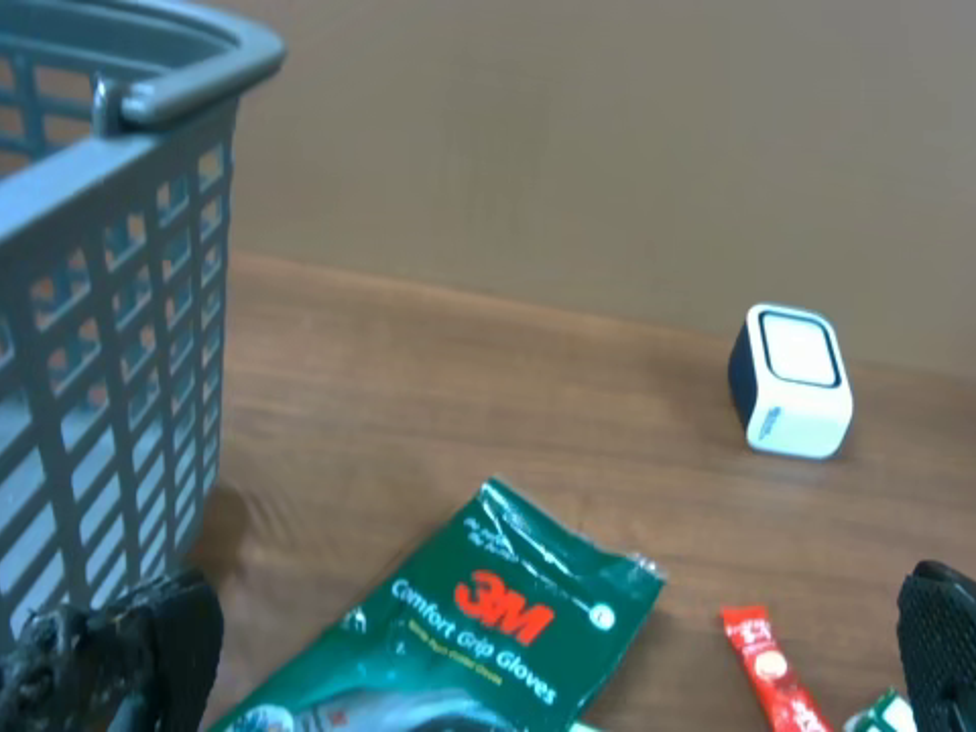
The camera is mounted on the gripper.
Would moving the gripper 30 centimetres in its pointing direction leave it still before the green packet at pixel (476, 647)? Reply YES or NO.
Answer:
NO
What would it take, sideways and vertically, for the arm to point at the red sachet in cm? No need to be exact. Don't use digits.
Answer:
right twelve centimetres and down twenty-six centimetres
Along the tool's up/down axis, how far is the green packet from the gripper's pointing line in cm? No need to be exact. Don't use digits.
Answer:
down twenty-two centimetres
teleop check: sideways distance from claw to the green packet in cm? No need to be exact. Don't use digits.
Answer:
left five centimetres
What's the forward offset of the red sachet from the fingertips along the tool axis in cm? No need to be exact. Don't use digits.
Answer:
twenty-four centimetres
